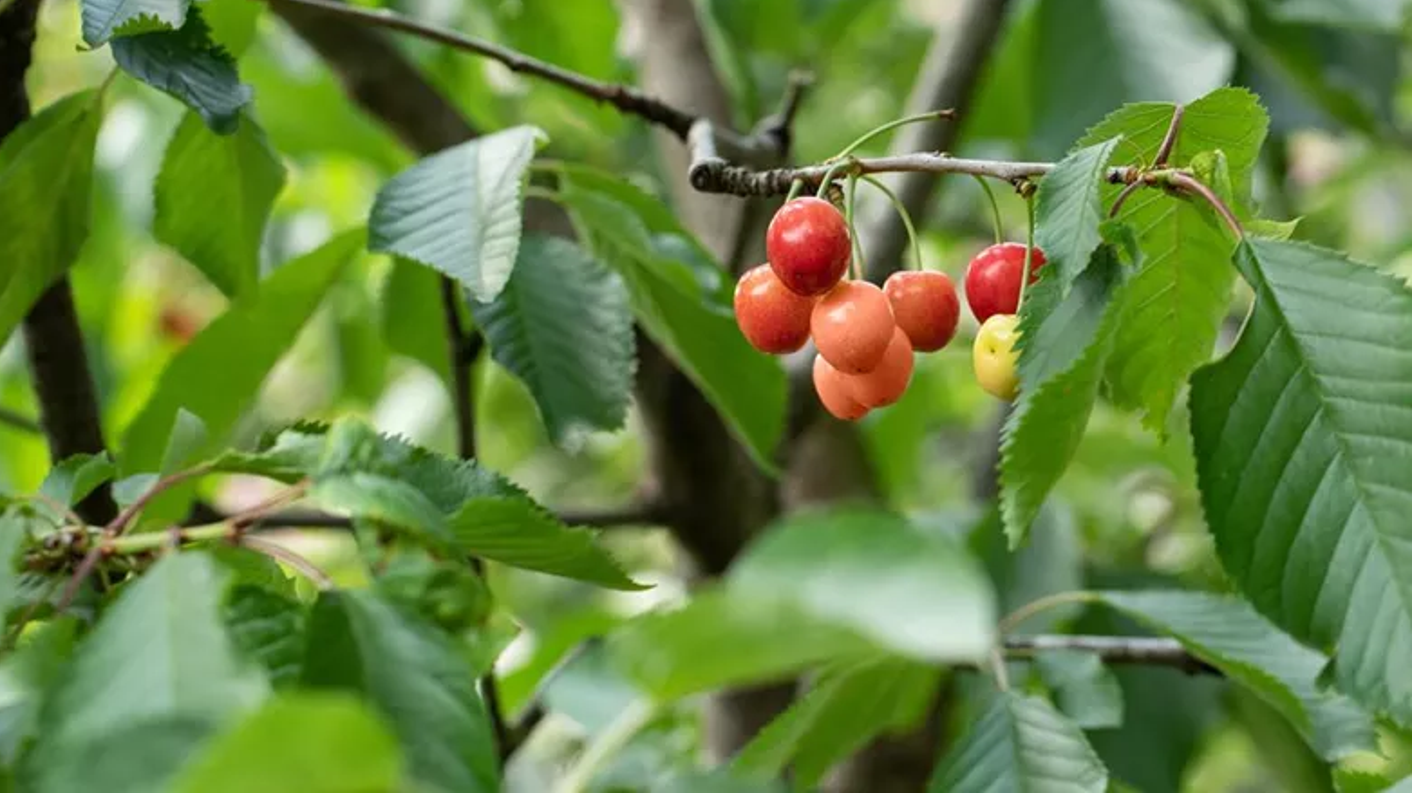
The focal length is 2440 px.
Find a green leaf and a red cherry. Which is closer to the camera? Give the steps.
Green leaf: at (4, 253), depth ≈ 54.0 cm
Red cherry: at (809, 246), depth ≈ 47.9 cm
Comparison: 47.9 < 54.0
Closer to the camera: red cherry
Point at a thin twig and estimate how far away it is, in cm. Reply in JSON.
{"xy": [467, 44], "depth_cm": 55.1}
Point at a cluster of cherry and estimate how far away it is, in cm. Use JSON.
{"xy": [875, 311], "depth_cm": 48.6}
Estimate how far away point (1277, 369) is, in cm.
46.3
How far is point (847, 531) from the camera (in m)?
0.357
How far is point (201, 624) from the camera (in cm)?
38.5
